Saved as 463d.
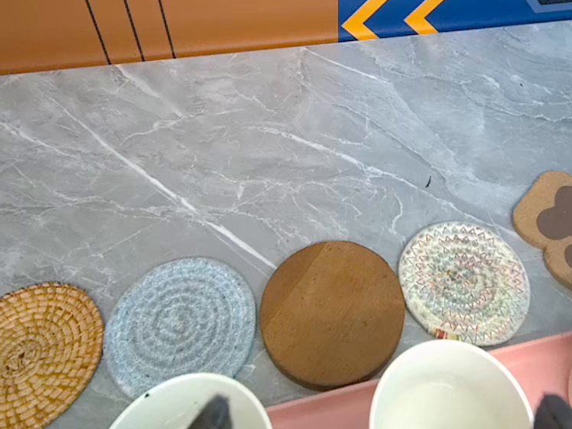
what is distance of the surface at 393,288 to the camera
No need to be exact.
16 in.
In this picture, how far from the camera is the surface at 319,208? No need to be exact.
18 in.
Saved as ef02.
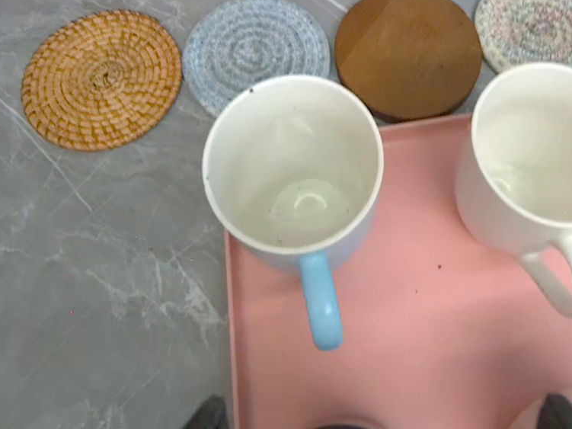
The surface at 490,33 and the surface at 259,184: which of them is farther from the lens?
The surface at 490,33.
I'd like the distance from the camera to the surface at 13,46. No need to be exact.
16 in.
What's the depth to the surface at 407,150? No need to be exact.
13 in.
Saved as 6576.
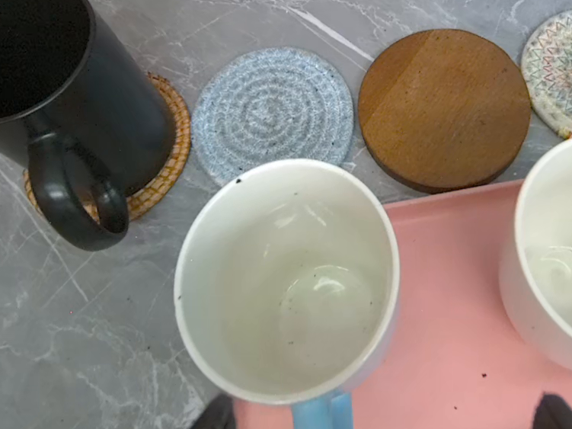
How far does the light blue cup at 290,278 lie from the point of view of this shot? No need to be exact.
12 in.
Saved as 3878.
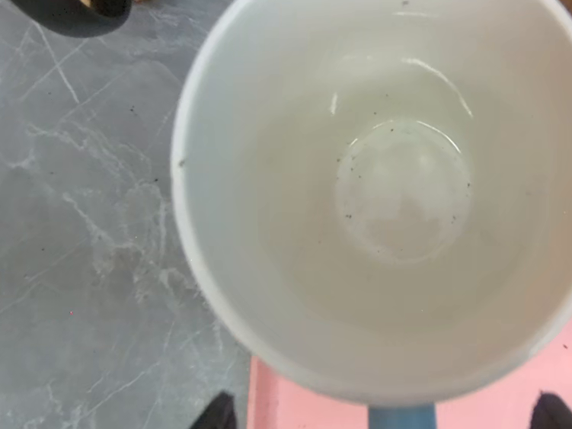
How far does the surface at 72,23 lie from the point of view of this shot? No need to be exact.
7 in.
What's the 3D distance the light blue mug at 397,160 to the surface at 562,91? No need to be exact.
4 in.
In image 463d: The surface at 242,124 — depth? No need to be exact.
21 in.
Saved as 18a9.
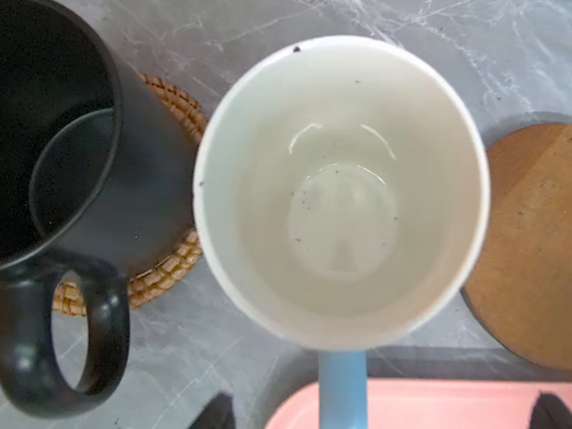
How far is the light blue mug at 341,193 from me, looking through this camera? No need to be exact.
9 in.
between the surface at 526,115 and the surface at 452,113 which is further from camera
The surface at 526,115.
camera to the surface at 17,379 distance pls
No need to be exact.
7 in.
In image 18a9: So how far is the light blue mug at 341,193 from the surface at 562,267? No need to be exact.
4 in.
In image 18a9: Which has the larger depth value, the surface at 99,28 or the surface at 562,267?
The surface at 99,28.
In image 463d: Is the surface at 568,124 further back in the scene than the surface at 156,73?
No.
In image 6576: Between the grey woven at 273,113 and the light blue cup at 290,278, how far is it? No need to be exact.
4 in.
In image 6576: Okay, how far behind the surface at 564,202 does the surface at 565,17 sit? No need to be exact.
4 in.
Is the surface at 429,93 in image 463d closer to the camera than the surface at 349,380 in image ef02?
No.
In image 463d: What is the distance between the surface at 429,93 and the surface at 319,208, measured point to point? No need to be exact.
8 in.
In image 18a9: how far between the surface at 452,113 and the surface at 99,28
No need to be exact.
8 in.
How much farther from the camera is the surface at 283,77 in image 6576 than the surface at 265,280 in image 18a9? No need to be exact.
7 in.
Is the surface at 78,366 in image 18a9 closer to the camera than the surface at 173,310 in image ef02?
Yes.
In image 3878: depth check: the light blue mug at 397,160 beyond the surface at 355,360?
Yes.
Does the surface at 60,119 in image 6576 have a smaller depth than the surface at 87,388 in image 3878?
No.
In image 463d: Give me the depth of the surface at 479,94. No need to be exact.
21 in.
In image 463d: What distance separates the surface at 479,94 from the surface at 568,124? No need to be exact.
4 in.
